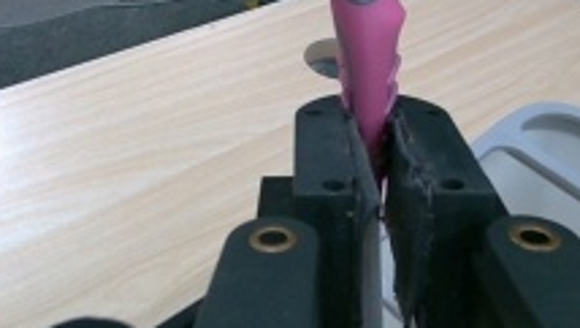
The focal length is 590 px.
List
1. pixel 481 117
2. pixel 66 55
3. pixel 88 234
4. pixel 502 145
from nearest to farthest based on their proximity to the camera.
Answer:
pixel 502 145 → pixel 88 234 → pixel 481 117 → pixel 66 55

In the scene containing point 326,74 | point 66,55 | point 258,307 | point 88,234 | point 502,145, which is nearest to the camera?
point 258,307

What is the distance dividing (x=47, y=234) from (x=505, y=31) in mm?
365

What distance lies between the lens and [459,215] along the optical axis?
0.075m

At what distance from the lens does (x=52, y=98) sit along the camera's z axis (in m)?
0.364

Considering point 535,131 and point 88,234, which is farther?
point 88,234

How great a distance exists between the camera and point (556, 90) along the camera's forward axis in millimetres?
411

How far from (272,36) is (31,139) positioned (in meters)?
0.180

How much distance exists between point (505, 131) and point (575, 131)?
3.1 centimetres

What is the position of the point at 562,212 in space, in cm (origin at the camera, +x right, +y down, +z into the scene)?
(9.1, 1.6, 19.3)

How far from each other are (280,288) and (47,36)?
5.130ft

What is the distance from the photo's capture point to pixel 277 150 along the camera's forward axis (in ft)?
1.142

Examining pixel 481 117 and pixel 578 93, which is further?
pixel 578 93

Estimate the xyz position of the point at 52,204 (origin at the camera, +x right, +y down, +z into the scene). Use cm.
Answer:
(-11.9, 2.0, 30.7)

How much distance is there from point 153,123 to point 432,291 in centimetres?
29.7

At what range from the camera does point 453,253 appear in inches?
3.01

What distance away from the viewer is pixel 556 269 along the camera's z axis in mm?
63

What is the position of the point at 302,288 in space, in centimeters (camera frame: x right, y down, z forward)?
(0.1, 1.3, 6.3)

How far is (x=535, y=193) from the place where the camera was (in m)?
0.197

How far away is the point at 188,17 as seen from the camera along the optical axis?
1573 millimetres

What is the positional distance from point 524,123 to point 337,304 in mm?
149

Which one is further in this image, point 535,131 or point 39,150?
point 39,150

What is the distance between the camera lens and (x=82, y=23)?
4.996 ft
